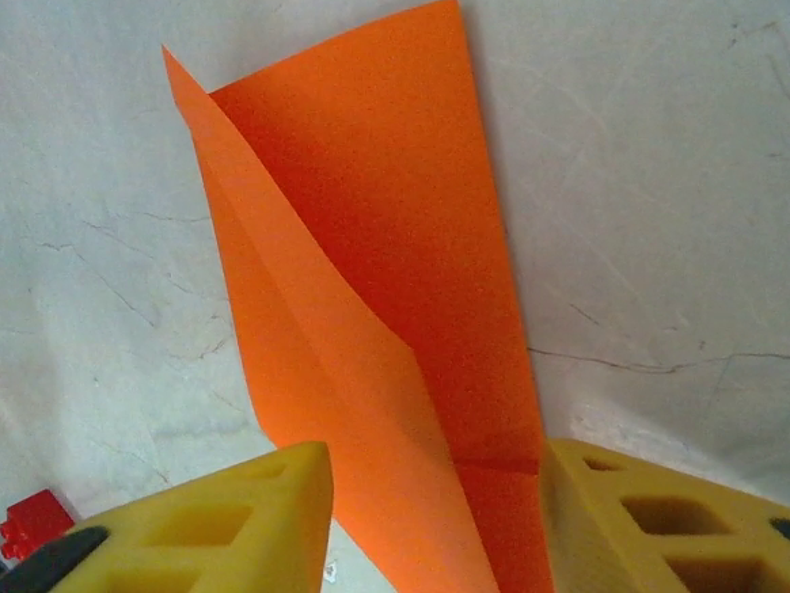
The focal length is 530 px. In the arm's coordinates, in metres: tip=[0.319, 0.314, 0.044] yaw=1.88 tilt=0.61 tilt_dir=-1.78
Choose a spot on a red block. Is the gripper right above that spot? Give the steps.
Red block: at (31, 524)
Going straight down, the gripper lands at: (502, 409)
Offset right in the picture ≈ -0.259 m
Offset up in the picture ≈ -0.121 m
Picture right, in the arm's axes = (cos(yaw), sin(yaw)) = (cos(1.88), sin(1.88)) = (-0.304, 0.953)
Picture up, in the arm's axes = (-sin(yaw), cos(yaw)) = (-0.953, -0.304)
Move = offset right * picture right + offset up * picture up = -0.259 * (-0.304, 0.953) + (-0.121) * (-0.953, -0.304) = (0.194, -0.210) m
Target = tip + move = (0.319, 0.314) + (0.194, -0.210) = (0.513, 0.104) m
Length of the move = sqrt(0.194^2 + (-0.210)^2) = 0.286 m
Lined up (within 0.02 m)? 0.286 >= 0.02, so no
